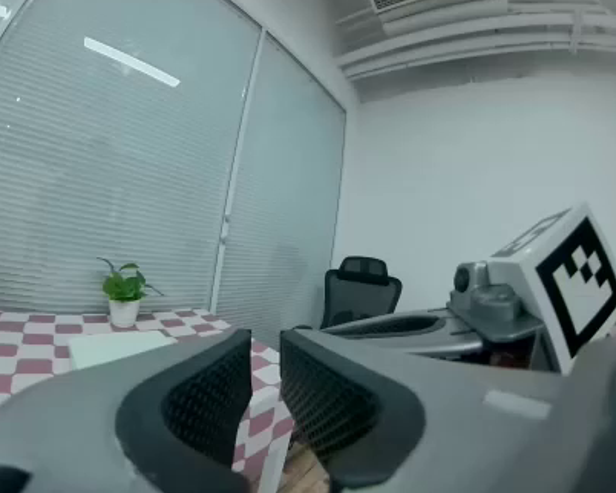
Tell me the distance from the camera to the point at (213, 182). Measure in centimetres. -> 97.3 cm
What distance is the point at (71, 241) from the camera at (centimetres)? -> 53.3 cm
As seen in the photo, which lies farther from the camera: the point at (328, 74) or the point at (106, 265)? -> the point at (328, 74)
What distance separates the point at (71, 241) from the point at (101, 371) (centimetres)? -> 85.8 cm
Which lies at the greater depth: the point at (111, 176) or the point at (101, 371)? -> the point at (111, 176)
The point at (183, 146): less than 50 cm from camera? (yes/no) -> no
